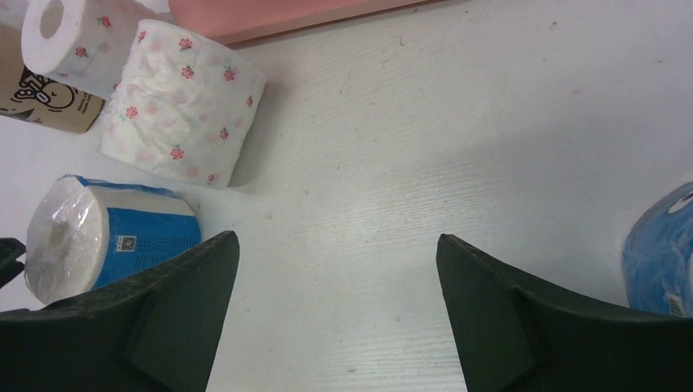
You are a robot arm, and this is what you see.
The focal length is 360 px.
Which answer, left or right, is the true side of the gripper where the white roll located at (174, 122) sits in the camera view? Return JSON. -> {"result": "left"}
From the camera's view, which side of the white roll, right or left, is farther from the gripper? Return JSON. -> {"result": "left"}
